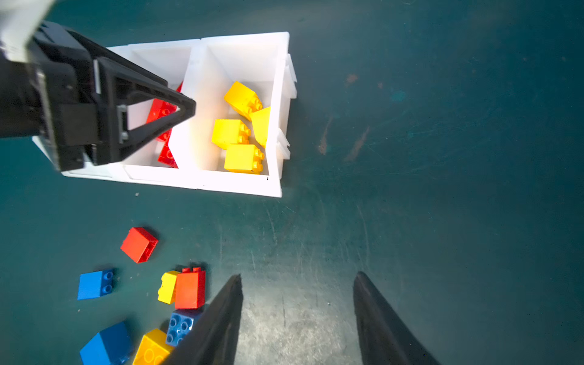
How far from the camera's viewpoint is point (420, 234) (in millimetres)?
237

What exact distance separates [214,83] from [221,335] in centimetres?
28.4

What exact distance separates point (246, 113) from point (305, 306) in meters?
0.24

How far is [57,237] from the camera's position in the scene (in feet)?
1.11

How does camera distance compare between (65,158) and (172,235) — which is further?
(172,235)

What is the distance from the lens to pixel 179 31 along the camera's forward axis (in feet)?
1.30

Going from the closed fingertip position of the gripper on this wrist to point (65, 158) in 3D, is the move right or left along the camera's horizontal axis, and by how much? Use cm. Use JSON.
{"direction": "left", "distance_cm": 14.8}

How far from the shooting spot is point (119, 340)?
0.27 meters

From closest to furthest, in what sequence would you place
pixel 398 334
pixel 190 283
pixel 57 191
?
pixel 398 334 < pixel 190 283 < pixel 57 191

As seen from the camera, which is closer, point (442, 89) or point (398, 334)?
point (398, 334)

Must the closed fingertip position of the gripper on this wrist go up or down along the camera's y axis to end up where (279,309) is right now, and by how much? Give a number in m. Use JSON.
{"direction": "down", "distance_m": 0.106}

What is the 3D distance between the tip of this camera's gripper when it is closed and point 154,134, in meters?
0.17

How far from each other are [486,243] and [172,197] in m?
0.41

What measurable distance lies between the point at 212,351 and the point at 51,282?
0.45 m

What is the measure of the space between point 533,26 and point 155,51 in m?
0.51

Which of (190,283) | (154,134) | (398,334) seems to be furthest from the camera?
(190,283)

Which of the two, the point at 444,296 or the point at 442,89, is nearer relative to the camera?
the point at 444,296

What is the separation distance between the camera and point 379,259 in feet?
0.79

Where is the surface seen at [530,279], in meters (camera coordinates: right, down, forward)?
(0.242, 0.103, 0.208)

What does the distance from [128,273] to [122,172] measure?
0.456 ft

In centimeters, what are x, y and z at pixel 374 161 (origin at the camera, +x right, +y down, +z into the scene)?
(10.7, -1.1, 26.6)

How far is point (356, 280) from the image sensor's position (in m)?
0.09

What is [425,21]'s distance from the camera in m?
0.30

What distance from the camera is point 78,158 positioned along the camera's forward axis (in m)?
0.14

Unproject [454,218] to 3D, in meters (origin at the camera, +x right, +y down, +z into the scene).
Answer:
(0.184, 0.051, 0.234)

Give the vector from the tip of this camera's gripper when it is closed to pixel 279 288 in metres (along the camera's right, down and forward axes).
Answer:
(-0.016, 0.086, 0.160)

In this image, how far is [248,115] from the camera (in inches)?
11.51
